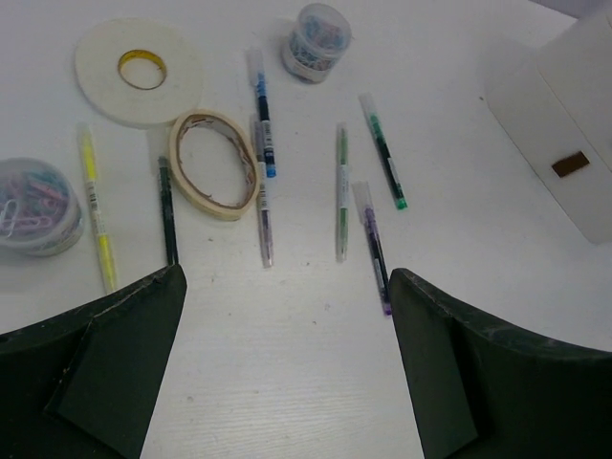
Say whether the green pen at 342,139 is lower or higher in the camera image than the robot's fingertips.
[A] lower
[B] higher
B

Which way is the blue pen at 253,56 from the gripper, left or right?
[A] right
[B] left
B

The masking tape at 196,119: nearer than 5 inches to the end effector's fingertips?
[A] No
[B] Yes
A

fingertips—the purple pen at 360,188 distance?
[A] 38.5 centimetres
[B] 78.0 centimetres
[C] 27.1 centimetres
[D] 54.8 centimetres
C

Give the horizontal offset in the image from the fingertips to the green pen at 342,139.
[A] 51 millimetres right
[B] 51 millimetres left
A

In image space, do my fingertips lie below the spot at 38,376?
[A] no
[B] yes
A

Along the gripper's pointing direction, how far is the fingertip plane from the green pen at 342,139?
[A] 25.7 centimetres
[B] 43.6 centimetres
A

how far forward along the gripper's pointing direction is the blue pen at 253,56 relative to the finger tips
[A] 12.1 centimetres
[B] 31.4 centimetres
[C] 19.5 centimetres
B

